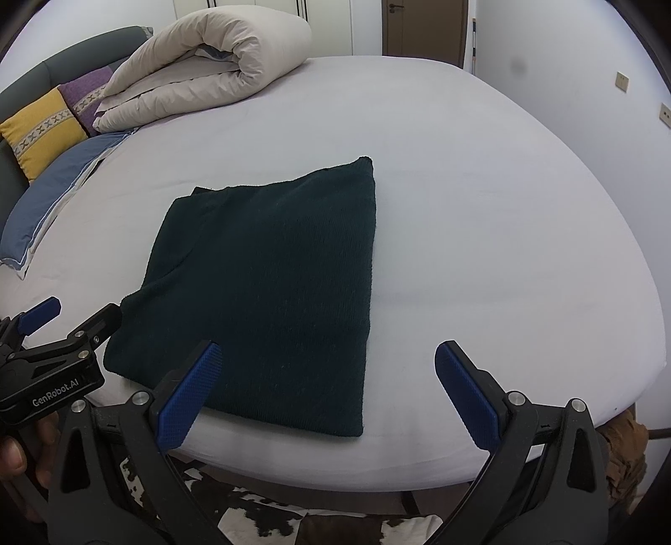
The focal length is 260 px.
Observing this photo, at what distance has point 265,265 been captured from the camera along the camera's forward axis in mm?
199

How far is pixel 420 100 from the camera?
1.509 ft

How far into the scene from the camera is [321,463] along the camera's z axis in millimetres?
129

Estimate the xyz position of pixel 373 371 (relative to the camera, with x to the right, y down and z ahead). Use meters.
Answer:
(0.029, 0.067, 0.165)

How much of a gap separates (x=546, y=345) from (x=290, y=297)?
21.6 centimetres

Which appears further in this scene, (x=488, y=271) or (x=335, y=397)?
(x=488, y=271)

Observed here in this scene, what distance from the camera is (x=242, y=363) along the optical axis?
0.516ft

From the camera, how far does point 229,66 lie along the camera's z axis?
21.67 inches

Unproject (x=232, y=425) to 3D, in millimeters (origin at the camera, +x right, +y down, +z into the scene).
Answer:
(-67, 104, 144)

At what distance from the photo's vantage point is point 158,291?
0.19 m

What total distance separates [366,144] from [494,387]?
13.64 inches

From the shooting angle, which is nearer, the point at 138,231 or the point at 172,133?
the point at 138,231

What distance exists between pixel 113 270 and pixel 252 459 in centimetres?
26.8

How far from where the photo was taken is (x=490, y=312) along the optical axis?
0.596 feet

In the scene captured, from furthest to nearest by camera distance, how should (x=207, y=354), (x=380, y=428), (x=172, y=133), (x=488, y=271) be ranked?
(x=172, y=133)
(x=488, y=271)
(x=380, y=428)
(x=207, y=354)

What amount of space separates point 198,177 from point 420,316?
344 millimetres

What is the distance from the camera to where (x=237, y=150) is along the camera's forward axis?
362mm

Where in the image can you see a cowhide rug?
(269,520)
